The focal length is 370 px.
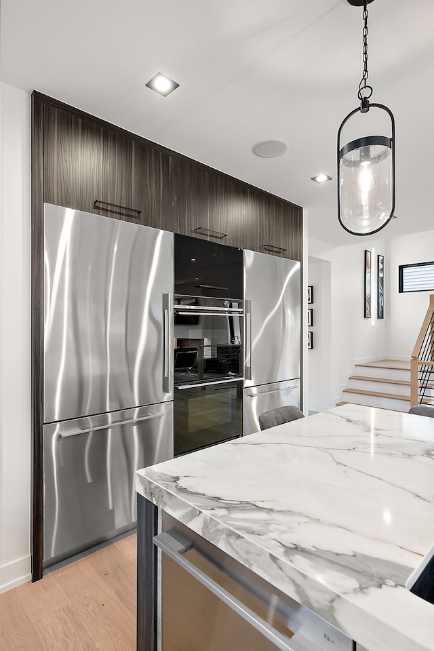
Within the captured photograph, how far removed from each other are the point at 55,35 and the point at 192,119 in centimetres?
82

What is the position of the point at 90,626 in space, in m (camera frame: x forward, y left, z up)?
(1.66, 0.57, -1.35)

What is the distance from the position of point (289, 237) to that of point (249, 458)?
9.01 feet

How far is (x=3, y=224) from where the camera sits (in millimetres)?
1862

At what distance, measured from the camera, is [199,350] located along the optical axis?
277 centimetres

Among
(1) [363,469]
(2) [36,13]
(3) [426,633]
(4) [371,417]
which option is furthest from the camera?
(4) [371,417]

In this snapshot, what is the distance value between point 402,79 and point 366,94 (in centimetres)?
20

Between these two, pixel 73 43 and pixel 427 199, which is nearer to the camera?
pixel 73 43

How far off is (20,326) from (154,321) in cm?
79

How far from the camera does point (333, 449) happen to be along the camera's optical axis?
137cm

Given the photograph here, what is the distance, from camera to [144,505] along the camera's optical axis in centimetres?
112

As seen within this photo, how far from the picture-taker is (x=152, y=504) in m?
1.11

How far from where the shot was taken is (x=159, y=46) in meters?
1.59

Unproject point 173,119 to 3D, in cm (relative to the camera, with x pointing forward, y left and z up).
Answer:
(217, 25, 121)

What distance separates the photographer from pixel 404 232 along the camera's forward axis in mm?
4637

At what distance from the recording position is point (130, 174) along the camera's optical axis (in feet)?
7.66

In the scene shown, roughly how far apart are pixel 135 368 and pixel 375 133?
2.07m

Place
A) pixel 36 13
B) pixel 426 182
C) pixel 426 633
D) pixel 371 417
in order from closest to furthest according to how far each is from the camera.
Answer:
1. pixel 426 633
2. pixel 36 13
3. pixel 371 417
4. pixel 426 182

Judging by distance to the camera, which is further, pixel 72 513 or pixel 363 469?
pixel 72 513

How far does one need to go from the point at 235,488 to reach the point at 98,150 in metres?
2.03

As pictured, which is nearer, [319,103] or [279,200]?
[319,103]

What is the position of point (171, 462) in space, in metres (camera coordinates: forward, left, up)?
(1.25, 0.15, -0.46)

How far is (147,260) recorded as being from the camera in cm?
239
